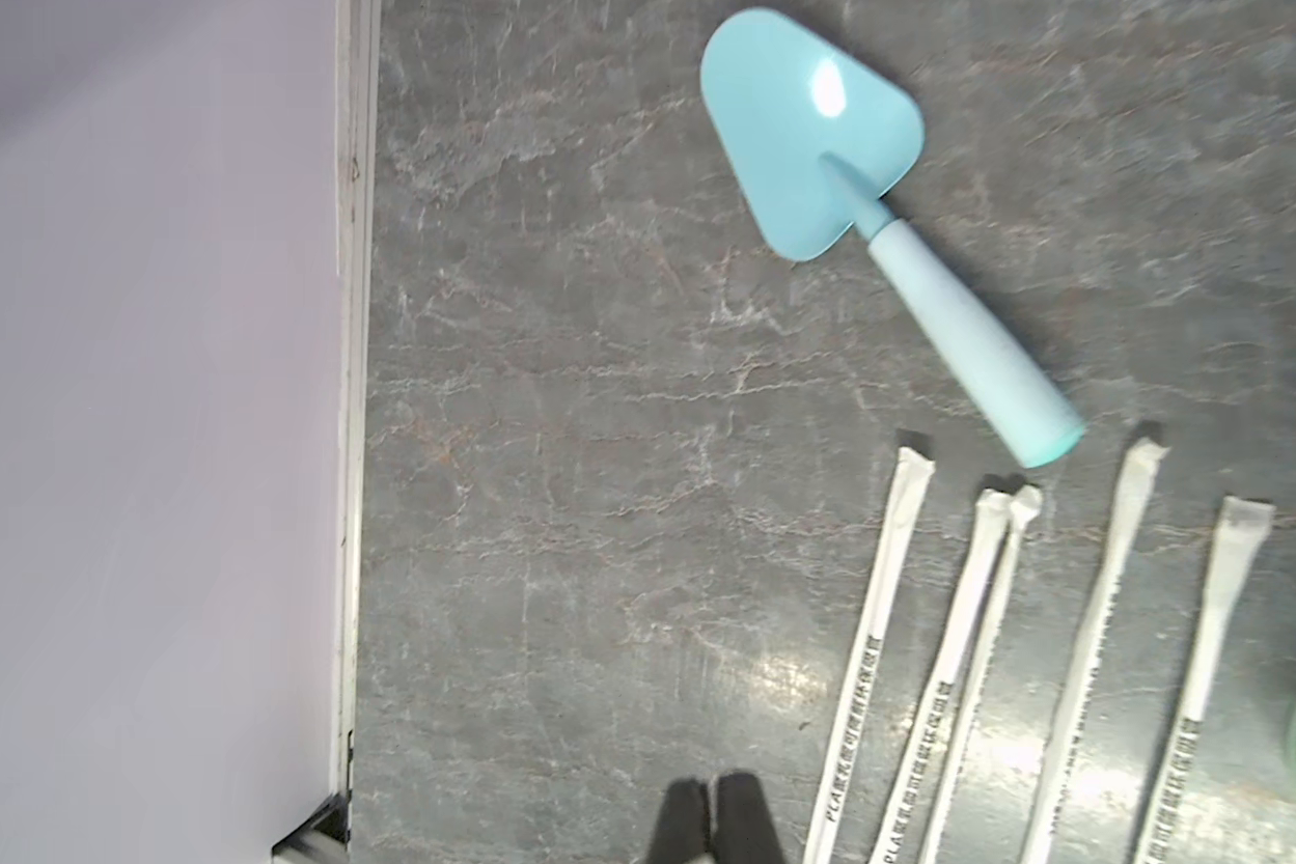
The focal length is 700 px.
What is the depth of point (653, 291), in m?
0.330
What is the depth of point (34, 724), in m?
0.339
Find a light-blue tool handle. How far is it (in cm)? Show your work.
Pixel: (1008, 386)
Opposite edges: (884, 225), (1060, 454)
Size in the image = √((1060 - 884)² + (454 - 225)²) = 289 px
Real size ≈ 10.3 cm
Distance from the camera = focal length · real size / size in the image = 700 · 10.3 / 289 = 24.9 cm
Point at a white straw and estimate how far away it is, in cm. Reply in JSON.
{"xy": [1138, 468], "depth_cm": 26.8}
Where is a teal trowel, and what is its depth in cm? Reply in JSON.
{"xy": [821, 131], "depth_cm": 28.0}
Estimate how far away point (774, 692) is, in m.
0.336
